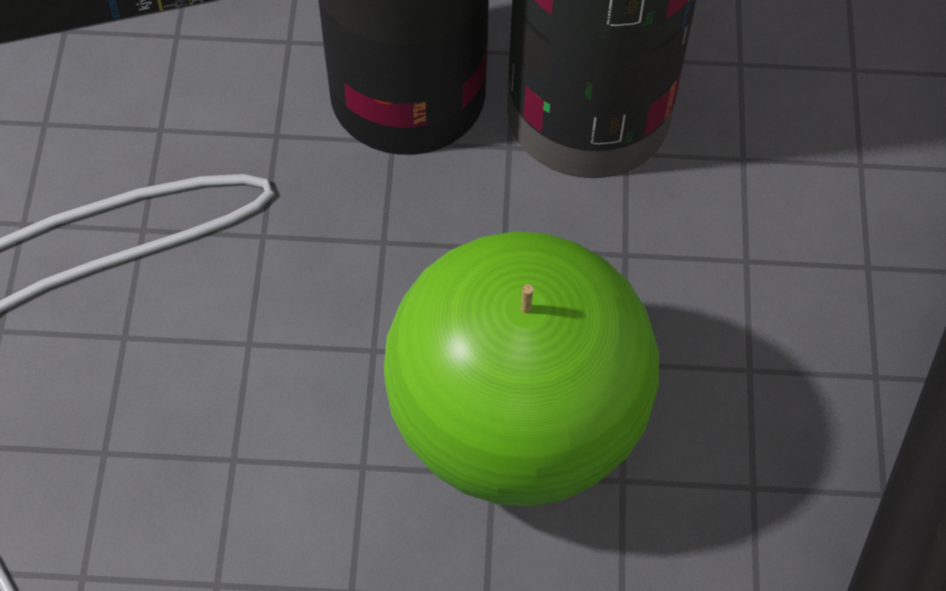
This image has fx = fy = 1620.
### How far is point 778,436 from me, looking through this camera?
I'd estimate 45.0 centimeters.

### How far into the scene is point 648,142, counting from the camera?
The camera is 48.3 centimeters from point 648,142.

### Find the depth of point 652,307.
Somewhere near 46.9 centimeters.

### How far does point 282,456 lie from the point of view of this shot?
The depth is 44.6 centimeters.

